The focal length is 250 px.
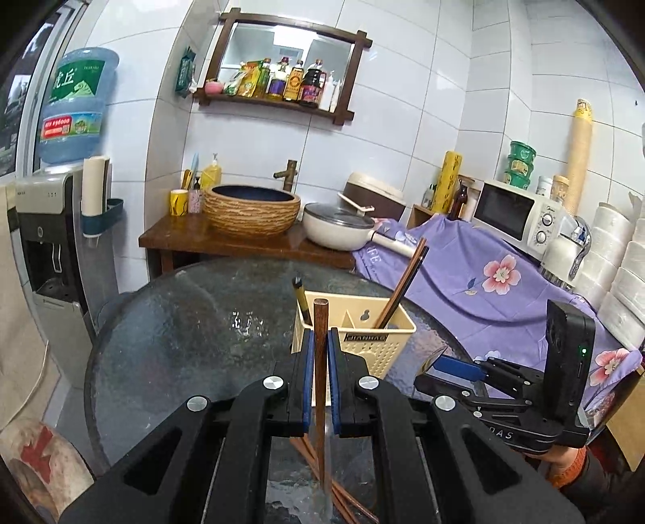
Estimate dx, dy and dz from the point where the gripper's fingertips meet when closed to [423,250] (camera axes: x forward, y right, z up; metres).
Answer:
(0.204, 0.145, 0.064)

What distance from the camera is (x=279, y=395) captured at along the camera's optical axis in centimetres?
7.1

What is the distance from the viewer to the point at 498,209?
878mm

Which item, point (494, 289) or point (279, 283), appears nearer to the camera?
point (279, 283)

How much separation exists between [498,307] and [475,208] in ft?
1.812

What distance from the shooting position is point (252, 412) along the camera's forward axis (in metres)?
0.060

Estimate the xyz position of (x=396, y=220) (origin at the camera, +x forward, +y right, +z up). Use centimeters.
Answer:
(113.5, 36.0, 24.3)

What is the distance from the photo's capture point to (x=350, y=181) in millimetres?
1093

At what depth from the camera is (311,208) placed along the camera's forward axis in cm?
91.0

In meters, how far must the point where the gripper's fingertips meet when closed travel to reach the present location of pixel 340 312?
0.204

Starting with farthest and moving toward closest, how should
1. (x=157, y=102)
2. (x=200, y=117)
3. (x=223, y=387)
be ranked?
(x=200, y=117)
(x=157, y=102)
(x=223, y=387)

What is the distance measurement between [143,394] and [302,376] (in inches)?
13.03

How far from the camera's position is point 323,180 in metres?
1.201

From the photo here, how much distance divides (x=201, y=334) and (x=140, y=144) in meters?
0.703

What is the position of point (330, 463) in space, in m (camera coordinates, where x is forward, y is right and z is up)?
(0.241, 0.011, -0.241)

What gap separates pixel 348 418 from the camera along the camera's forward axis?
0.063 meters

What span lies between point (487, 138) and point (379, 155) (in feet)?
2.098

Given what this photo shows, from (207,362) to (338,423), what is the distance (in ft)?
1.173

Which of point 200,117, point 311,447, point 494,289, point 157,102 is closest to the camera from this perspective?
point 311,447

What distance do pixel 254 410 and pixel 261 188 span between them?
1.124m

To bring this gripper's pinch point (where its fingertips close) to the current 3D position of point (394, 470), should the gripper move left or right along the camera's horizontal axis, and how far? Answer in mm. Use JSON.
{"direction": "right", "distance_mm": 16}

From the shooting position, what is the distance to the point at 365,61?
0.925m

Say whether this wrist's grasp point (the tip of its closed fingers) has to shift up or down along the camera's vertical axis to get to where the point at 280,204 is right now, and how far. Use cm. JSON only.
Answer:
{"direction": "up", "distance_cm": 26.0}

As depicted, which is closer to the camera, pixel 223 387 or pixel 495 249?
pixel 223 387

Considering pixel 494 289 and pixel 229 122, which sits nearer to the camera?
pixel 494 289

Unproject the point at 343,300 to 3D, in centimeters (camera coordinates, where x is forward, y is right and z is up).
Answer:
(32.3, 2.8, -3.8)

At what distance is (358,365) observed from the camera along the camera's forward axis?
0.089 meters
